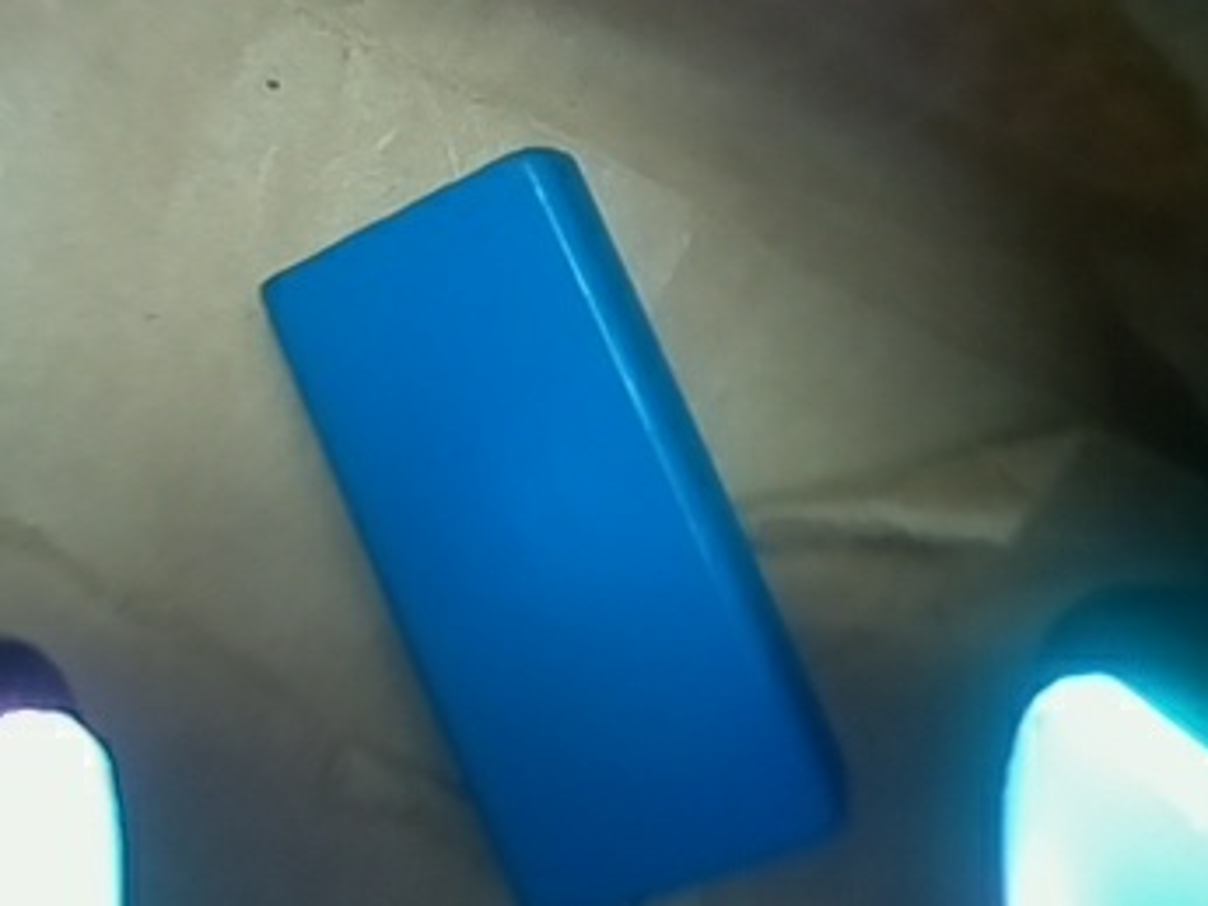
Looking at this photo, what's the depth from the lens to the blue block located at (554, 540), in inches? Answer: 3.9
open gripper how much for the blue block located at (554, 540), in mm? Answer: 30
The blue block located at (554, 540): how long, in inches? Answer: 2.5
